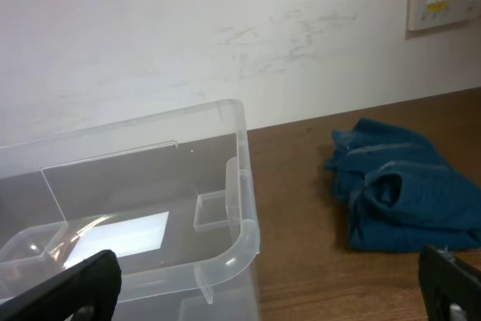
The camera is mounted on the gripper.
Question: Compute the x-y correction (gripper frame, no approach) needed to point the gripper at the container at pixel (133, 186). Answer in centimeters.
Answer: left by 18.4 centimeters, down by 14.1 centimeters

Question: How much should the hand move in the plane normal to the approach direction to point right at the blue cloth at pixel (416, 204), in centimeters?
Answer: right by 14.5 centimeters, down by 7.5 centimeters

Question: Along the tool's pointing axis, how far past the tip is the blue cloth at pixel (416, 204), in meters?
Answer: 0.150 meters

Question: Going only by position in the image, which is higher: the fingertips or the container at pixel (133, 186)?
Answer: the container at pixel (133, 186)

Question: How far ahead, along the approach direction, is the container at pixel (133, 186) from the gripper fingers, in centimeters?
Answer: 29.6 centimeters

